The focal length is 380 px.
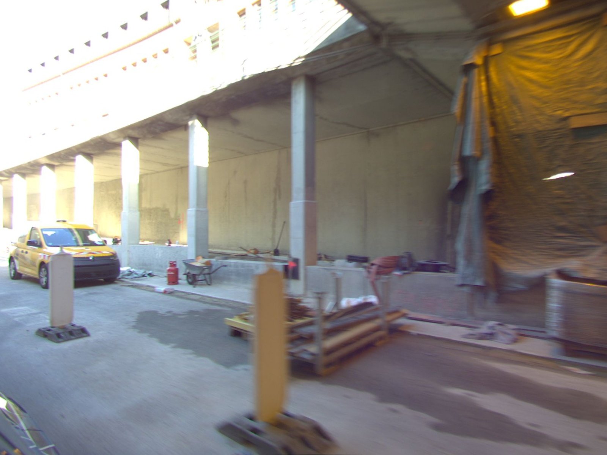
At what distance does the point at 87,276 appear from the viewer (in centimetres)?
1019

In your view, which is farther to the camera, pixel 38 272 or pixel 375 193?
pixel 375 193

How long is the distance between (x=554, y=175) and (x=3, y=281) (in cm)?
1436

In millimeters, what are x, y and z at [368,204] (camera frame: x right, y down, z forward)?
(2205, -771, 12698)

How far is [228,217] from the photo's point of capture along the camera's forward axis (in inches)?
689

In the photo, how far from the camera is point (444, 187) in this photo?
36.0ft

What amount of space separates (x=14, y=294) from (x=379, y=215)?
399 inches

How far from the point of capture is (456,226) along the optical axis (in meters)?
10.7

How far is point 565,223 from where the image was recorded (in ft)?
16.4

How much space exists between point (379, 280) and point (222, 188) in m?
12.5

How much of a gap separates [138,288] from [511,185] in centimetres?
919

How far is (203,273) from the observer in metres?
9.68

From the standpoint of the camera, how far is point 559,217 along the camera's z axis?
5.05 meters

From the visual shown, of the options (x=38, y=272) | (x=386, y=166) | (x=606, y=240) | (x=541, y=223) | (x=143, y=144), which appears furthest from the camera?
(x=143, y=144)

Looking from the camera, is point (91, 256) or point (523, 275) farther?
point (91, 256)

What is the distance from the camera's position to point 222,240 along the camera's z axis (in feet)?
58.0

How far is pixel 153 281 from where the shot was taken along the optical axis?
36.9 feet

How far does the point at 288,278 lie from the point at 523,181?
4938 millimetres

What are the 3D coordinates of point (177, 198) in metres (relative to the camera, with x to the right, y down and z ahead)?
(-6.62, -1.49, 20.20)

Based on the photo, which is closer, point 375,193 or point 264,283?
point 264,283

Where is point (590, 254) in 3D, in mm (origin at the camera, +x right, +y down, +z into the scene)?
(3714, 346, 4782)

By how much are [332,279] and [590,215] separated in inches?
175

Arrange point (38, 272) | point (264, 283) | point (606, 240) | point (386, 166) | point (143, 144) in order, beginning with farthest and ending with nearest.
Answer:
point (143, 144)
point (386, 166)
point (38, 272)
point (264, 283)
point (606, 240)
